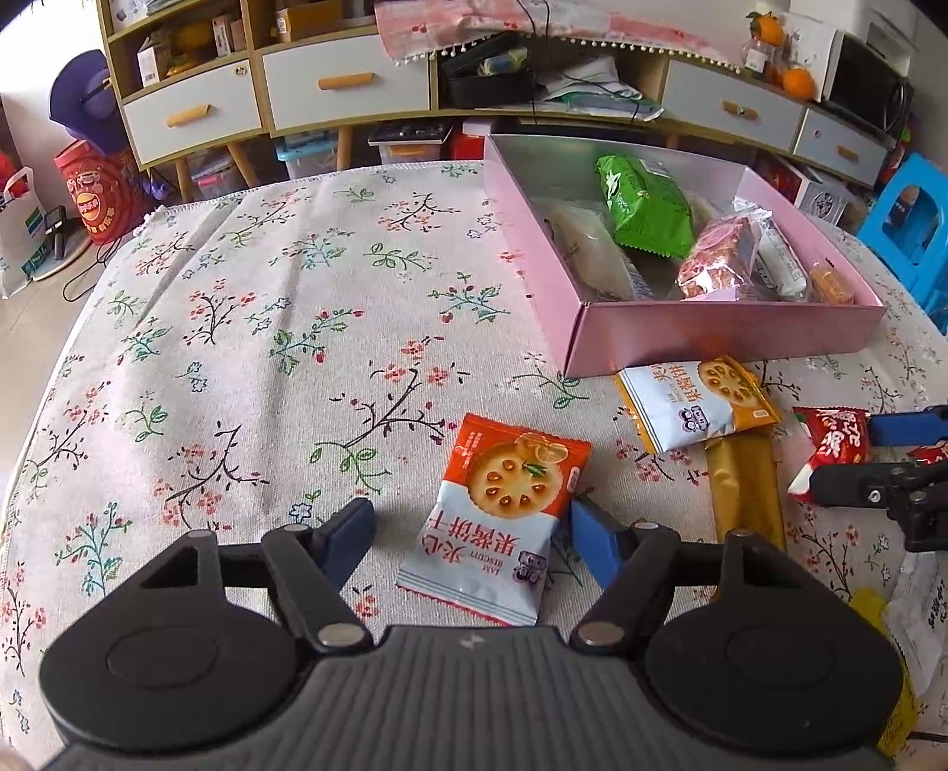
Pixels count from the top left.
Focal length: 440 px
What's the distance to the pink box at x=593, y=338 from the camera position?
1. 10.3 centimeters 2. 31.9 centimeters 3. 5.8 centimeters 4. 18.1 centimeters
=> 4. 18.1 centimeters
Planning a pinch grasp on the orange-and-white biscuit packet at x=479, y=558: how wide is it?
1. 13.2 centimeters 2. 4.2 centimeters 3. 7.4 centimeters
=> 2. 4.2 centimeters
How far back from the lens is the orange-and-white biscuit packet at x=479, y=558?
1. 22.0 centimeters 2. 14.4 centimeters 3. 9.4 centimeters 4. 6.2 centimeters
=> 2. 14.4 centimeters
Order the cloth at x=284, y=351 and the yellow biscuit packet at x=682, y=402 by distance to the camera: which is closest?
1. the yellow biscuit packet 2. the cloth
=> 1. the yellow biscuit packet
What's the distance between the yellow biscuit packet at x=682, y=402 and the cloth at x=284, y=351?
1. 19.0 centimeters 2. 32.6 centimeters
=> 1. 19.0 centimeters
